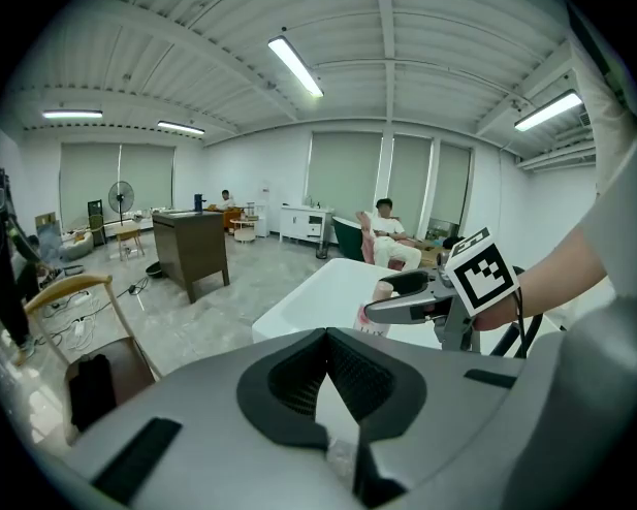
Distance of the surface at <208, 238> from the lens? [feet] No need to be exact.
4 feet.
Distance of the surface at <389, 226> from the lens? [feet] No need to be exact.
7 feet.
Distance of the surface at <428, 197> from the lens? [feet] No need to be exact.
8 feet.
Distance of the surface at <265, 312> from the lens? [feet] No need to be exact.
4 feet.
